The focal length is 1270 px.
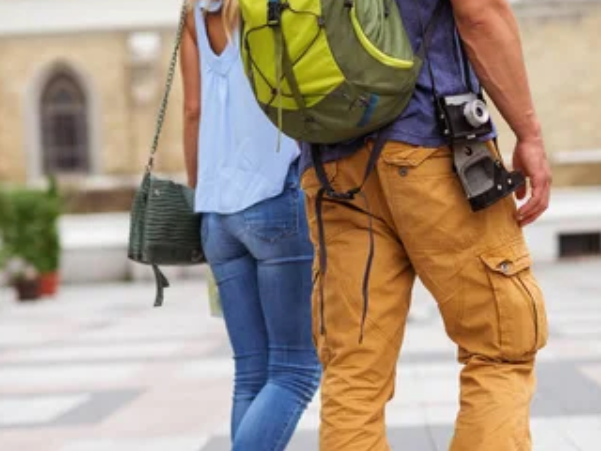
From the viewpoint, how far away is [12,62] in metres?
30.1

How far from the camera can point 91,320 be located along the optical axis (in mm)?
16772

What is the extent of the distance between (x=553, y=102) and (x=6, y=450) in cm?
2230

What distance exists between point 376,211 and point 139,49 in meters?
26.9

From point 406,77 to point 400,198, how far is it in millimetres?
304

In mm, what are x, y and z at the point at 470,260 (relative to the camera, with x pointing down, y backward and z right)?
(87, -3187, 426)

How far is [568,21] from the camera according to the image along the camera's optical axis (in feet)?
90.1

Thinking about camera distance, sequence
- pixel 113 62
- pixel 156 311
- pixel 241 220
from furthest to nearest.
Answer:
pixel 113 62
pixel 156 311
pixel 241 220

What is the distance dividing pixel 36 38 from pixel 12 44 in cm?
59

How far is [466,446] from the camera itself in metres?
3.19

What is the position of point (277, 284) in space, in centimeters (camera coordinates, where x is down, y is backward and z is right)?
(18, -383, -7)

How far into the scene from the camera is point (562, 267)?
83.5ft

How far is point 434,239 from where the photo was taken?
3.20 metres

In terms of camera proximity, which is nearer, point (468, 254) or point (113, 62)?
point (468, 254)

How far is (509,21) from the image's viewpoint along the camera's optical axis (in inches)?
126

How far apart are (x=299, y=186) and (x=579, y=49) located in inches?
970

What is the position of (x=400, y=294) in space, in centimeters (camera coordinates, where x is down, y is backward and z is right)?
(18, -333, 26)

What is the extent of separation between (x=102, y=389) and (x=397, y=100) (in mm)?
6358

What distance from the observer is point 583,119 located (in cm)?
2755

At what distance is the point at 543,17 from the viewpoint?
90.2 ft

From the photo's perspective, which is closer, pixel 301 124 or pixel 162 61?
pixel 301 124

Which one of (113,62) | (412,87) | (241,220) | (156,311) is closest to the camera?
(412,87)

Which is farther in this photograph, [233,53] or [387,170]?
[233,53]
